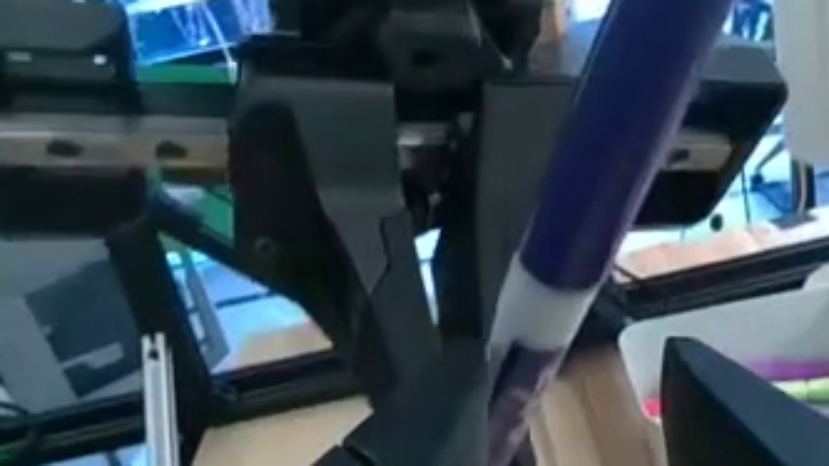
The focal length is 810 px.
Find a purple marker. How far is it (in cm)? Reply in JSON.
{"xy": [665, 18], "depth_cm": 7.9}
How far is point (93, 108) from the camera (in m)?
0.162
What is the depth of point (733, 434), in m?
0.079
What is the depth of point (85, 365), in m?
1.499
